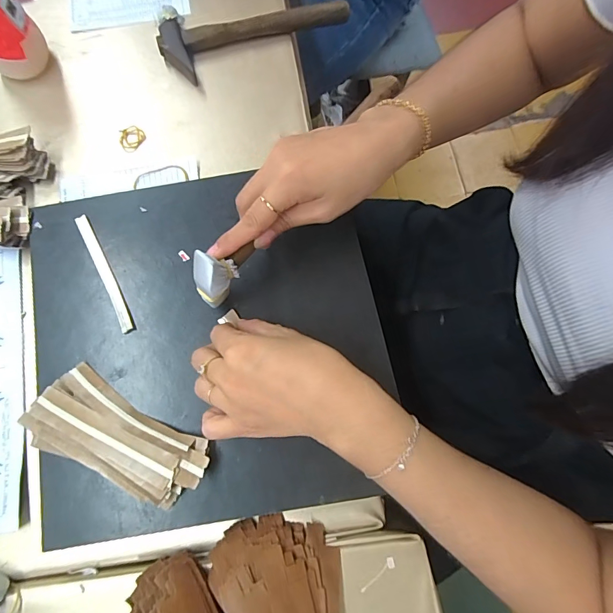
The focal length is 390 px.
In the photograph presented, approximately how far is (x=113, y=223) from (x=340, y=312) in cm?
22.9

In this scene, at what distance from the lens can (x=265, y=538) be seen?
308 mm

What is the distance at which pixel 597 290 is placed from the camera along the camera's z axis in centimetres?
23.2

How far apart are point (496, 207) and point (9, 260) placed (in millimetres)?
510

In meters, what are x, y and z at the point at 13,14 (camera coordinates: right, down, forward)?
(-0.290, -0.289, 0.335)

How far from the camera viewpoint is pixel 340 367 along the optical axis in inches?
10.17

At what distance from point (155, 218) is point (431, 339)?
29.9 centimetres

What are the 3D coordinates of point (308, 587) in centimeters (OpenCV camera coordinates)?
(-0.1, 20.7, 29.8)

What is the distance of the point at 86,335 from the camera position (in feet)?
1.061

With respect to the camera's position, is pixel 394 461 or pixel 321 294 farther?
pixel 321 294

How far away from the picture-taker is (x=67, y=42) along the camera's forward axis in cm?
40.7

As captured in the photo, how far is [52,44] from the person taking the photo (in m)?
0.401

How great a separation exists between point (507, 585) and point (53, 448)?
32.6cm

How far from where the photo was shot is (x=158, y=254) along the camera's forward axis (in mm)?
344

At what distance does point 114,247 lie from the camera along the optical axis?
342 mm

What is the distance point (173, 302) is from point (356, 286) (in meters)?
0.166

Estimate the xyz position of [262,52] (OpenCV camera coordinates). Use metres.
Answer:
(-0.053, -0.292, 0.428)

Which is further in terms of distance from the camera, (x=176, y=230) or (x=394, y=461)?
(x=176, y=230)

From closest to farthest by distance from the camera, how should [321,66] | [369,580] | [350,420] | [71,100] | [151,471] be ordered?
[350,420] → [151,471] → [369,580] → [71,100] → [321,66]

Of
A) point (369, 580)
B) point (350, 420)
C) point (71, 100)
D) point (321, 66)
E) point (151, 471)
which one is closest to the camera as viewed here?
point (350, 420)

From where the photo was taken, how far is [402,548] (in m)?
0.329

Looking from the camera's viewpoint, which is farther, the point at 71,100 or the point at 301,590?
the point at 71,100

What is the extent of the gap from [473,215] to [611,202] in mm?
243
